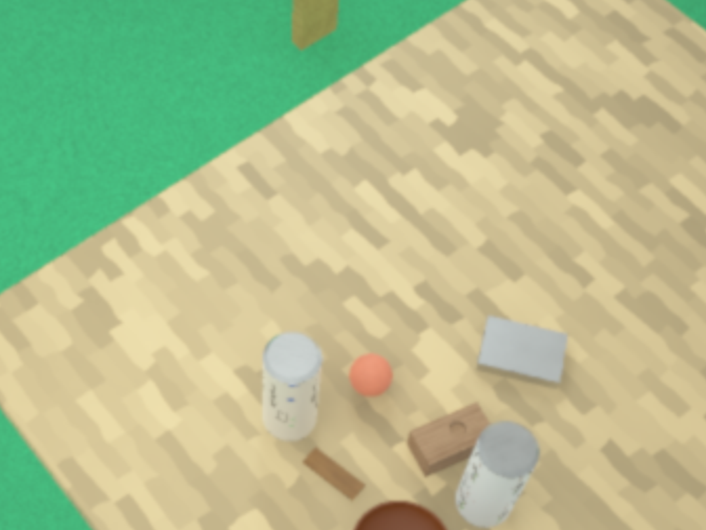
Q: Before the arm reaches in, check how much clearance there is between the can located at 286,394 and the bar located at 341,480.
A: ~1.4 centimetres
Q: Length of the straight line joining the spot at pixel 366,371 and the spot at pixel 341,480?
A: ~10.8 centimetres
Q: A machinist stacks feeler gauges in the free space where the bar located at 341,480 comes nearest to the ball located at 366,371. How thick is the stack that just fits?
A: ~6.9 centimetres
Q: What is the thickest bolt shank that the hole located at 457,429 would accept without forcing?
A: ~1.6 centimetres
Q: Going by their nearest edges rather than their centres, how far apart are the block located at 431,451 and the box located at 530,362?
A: ~5.0 centimetres
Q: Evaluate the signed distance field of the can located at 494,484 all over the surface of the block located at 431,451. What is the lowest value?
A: ~1.9 centimetres
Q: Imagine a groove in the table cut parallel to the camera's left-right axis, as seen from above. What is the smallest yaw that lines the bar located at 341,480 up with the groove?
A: ~38°
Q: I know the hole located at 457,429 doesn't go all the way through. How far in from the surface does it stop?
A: ~0.6 centimetres
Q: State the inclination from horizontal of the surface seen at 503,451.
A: ~0°
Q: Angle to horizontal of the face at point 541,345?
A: ~0°
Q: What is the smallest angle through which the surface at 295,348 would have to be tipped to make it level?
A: ~1°
